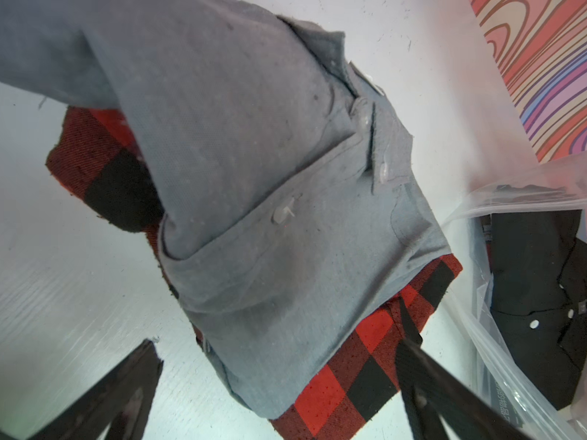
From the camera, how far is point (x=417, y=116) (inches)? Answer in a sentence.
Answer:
Point (x=417, y=116) sits 13 inches from the camera.
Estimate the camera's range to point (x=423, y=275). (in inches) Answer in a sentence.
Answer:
From the lens, point (x=423, y=275) is about 10 inches away.
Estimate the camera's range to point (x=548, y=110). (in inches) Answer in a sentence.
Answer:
The z-distance from the camera to point (x=548, y=110) is 20 inches.
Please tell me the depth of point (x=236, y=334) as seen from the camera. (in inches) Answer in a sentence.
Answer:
Point (x=236, y=334) lies at roughly 5 inches from the camera.
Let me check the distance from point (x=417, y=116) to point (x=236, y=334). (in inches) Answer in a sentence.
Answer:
The estimated distance from point (x=236, y=334) to point (x=417, y=116) is 13 inches.
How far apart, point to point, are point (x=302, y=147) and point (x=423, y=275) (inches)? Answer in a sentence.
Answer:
The segment joining point (x=302, y=147) and point (x=423, y=275) has a length of 8 inches.
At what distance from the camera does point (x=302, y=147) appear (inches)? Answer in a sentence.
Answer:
Looking through the camera, point (x=302, y=147) is about 5 inches away.
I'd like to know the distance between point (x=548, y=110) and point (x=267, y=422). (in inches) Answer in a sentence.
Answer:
The direct distance between point (x=548, y=110) and point (x=267, y=422) works out to 28 inches.
